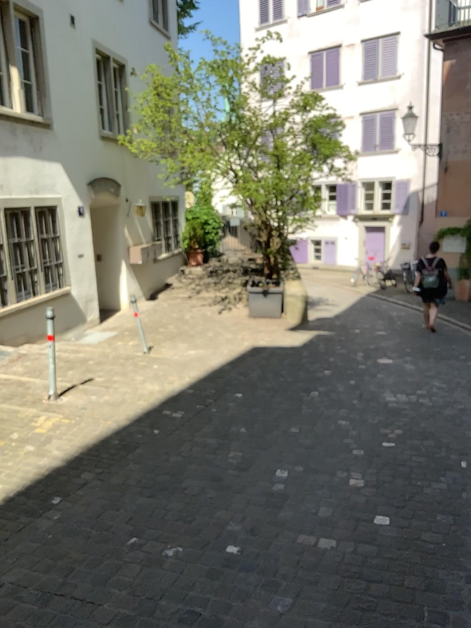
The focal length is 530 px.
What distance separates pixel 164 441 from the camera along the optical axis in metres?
4.07

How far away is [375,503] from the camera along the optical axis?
3.09 meters

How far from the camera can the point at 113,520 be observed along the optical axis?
2.96 m

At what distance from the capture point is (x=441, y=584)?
7.77ft

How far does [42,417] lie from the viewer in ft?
14.7

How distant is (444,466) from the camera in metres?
3.56

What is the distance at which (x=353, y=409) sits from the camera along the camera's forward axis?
480cm

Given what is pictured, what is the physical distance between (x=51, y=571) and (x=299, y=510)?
52.7 inches

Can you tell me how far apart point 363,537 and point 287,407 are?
2.18 meters

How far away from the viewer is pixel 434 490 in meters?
3.23

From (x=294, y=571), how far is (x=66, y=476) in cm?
173

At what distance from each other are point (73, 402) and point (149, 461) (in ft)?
4.94

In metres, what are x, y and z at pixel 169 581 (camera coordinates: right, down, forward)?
(-0.31, 1.23, 2.42)

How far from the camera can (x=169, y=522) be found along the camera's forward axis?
9.59 feet

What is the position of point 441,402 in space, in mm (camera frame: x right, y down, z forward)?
(1893, 832, 4898)

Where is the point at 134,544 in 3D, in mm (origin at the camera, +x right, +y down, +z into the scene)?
(-520, 1191, 2719)
